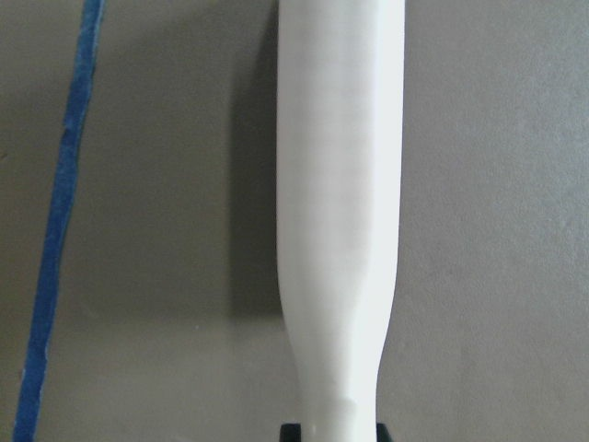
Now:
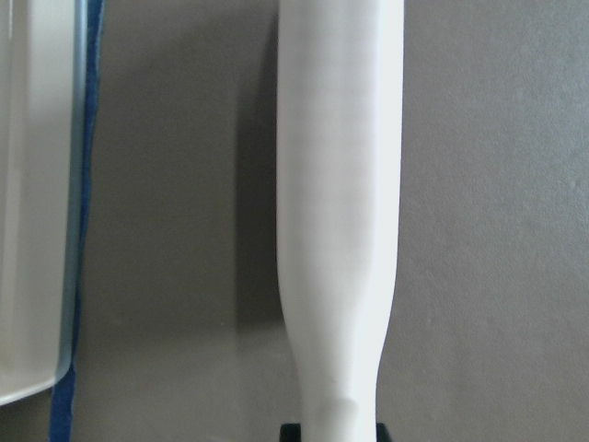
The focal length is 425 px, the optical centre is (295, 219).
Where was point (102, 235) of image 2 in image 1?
[85, 226]
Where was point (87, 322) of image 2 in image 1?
[63, 311]
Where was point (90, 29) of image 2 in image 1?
[90, 14]
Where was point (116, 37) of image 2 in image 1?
[116, 25]
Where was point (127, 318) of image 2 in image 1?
[103, 311]
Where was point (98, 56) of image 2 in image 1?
[96, 43]
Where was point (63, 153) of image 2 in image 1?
[52, 139]
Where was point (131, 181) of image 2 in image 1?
[118, 175]
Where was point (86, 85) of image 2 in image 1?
[82, 72]
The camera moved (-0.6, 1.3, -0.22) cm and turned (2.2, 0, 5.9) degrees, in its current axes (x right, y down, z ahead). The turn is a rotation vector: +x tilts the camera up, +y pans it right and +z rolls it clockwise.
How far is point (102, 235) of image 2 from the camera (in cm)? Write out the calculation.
Same point in image 1: (85, 226)
Lens distortion: small
Corrected for the turn = (85, 226) rotated by (-2.2, 0, -5.9) degrees = (87, 264)
Parallax in y = 264 - 235 = 29 px
Pixels from centre = 264 - 219 = 45 px
Depth = (focal length · move down - pixels from centre · move ahead) / parallax = (425 · 1.3 - 45 · (-0.22)) / 29 = (552.5 - (-9.9)) / 29 = 562.4 / 29 = 19.4 cm
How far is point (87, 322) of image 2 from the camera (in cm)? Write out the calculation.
Same point in image 1: (63, 311)
Lens distortion: small
Corrected for the turn = (63, 311) rotated by (-2.2, 0, -5.9) degrees = (72, 352)
Parallax in y = 352 - 322 = 30 px
Pixels from centre = 352 - 219 = 133 px
Depth = (focal length · move down - pixels from centre · move ahead) / parallax = (425 · 1.3 - 133 · (-0.22)) / 30 = (552.5 - (-29.26)) / 30 = 581.76 / 30 = 19.4 cm
